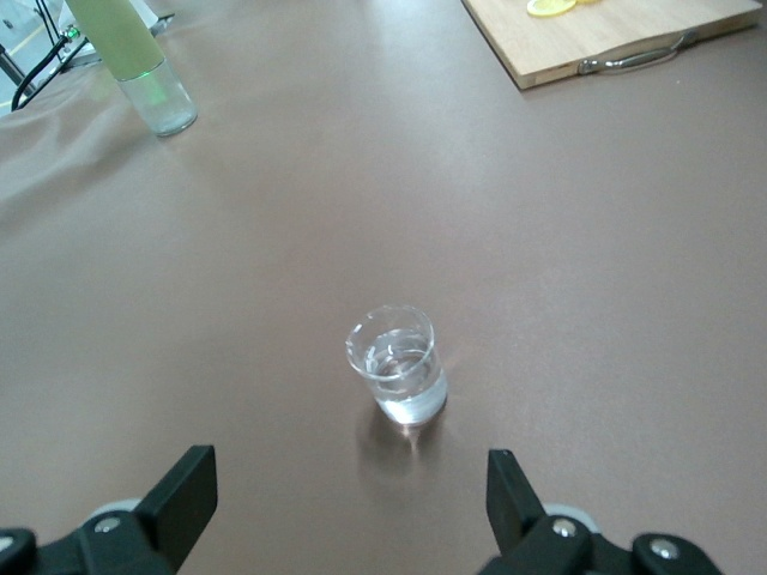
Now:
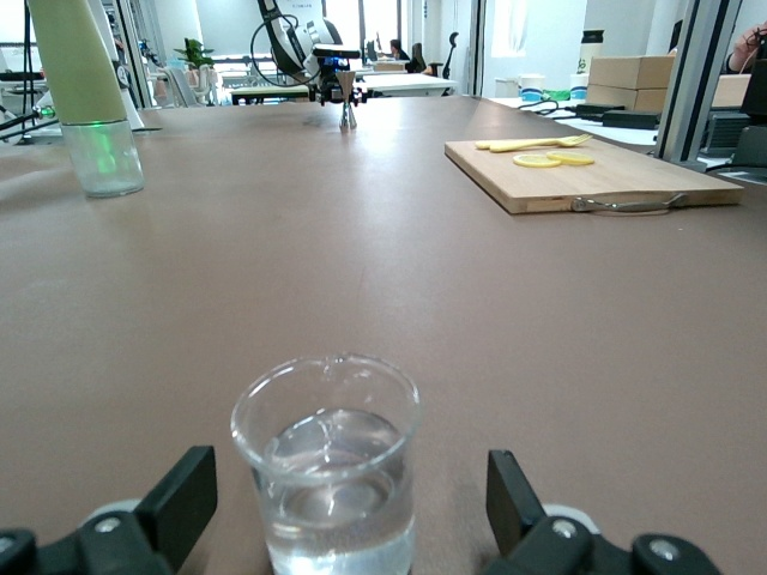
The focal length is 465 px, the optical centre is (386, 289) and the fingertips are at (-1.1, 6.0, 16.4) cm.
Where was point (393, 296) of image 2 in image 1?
[425, 211]
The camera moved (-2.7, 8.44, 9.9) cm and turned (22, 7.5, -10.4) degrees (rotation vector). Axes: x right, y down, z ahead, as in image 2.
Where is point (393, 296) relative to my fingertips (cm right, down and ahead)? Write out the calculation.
In image 1: (425, 211)
Lens distortion: small
With the camera's turn undone = (425, 211) rotated by (-22, -7.5, 10.4) degrees = (361, 394)
Shift in y = 394 - 296 = 98 px
Pixels from centre = 394 - 289 = 105 px
Depth = (focal length * move down - pixels from centre * move ahead) / shift = (465 * 8.44 - 105 * 9.9) / 98 = (3924.6 - 1039.5) / 98 = 2885.1 / 98 = 29.4 cm
Right of the camera = (x - centre x) * depth / focal length = (393 - 386) * 29.4 / 465 = 0.4 cm
Down from the camera = (y - centre y) * depth / focal length = (296 - 289) * 29.4 / 465 = 0.4 cm
Offset = (right, down, depth) - fingertips = (0.4, 0.4, 29.4) - (-1.1, 6.0, 16.4) = (1.5, -5.6, 13.0) cm
Between the fingers? no
